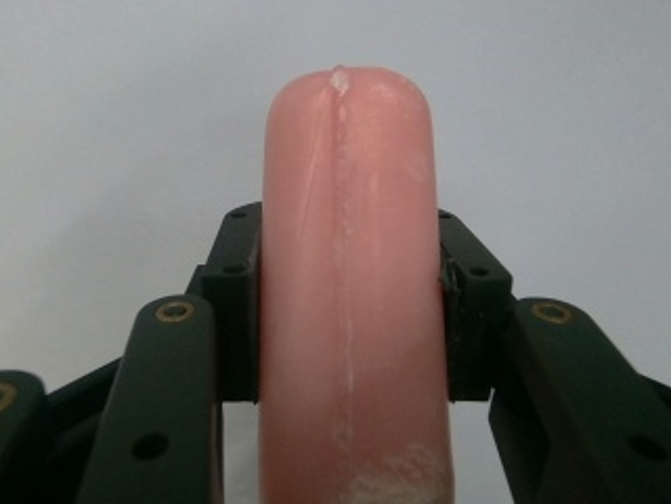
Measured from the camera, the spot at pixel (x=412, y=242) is 8 cm away.
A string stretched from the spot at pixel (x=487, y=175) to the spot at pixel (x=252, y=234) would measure 13 cm.
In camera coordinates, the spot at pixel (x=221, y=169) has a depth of 18 cm.
